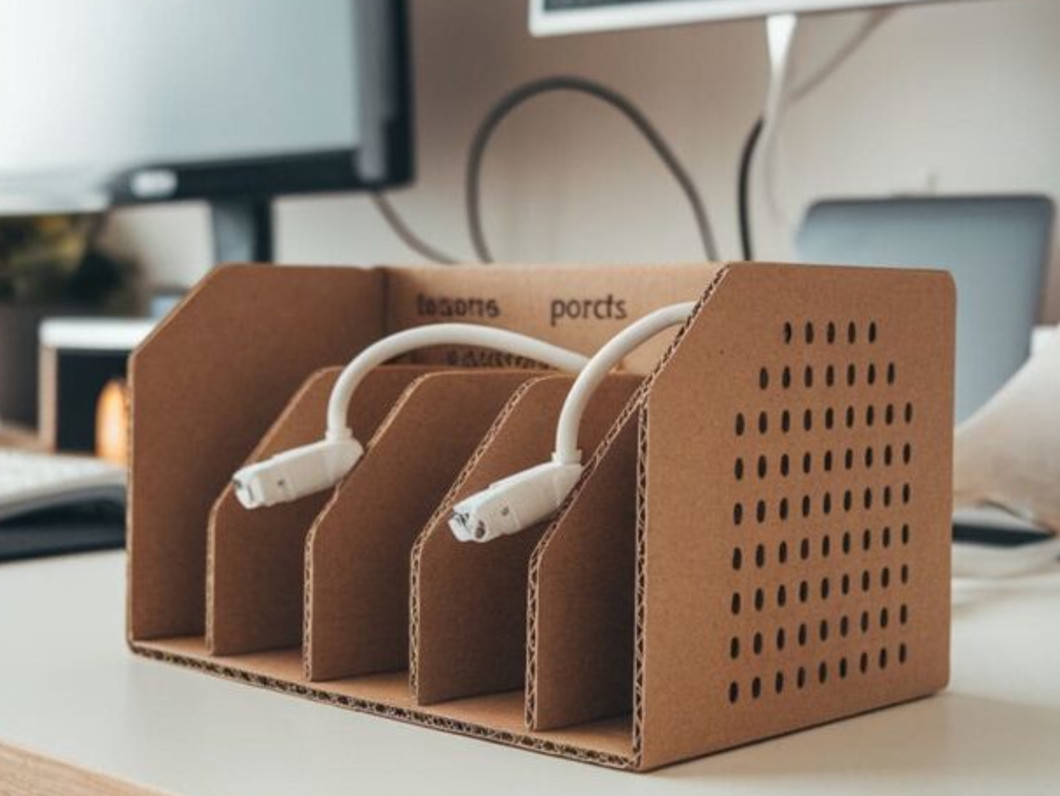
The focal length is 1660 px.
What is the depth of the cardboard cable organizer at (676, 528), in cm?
62.2
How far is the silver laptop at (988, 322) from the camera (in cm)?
103.1
